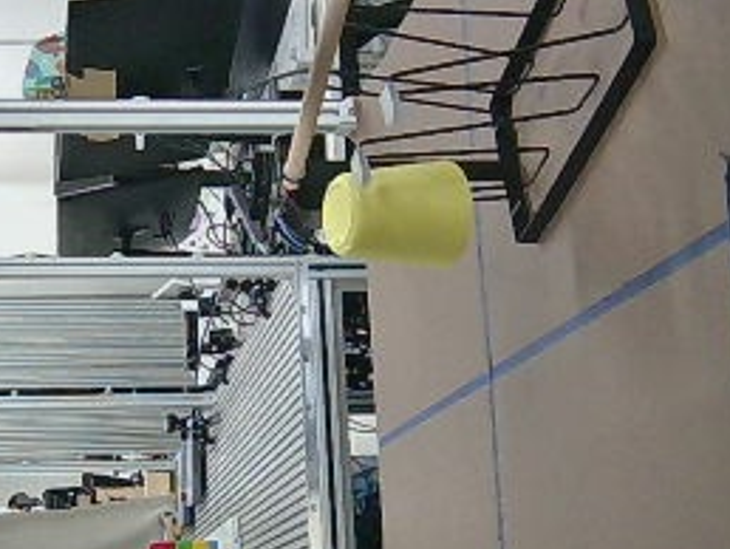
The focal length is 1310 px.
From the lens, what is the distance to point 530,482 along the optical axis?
3.298ft

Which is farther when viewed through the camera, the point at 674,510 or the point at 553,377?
the point at 553,377

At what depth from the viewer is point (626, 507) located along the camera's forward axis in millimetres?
844

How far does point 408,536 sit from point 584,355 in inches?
19.74

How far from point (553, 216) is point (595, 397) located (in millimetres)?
145

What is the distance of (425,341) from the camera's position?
1286mm

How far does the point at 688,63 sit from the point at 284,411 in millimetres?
1595

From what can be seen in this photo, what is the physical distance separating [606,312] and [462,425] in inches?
12.64

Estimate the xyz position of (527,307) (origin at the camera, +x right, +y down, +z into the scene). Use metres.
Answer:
(0.121, 0.026, 1.017)

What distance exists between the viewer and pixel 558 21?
95.6 centimetres

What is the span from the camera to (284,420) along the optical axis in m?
2.297

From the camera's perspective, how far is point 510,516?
1046mm

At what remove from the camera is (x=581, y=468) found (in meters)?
0.915

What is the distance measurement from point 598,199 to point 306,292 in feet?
4.306

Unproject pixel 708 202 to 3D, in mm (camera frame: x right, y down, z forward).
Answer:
(182, -37, 747)

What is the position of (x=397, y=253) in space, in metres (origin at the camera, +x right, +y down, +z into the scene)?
(0.021, -0.014, 0.917)

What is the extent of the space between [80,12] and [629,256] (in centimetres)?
168.6

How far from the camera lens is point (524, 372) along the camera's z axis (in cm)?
102.2

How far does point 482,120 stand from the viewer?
1.109 meters
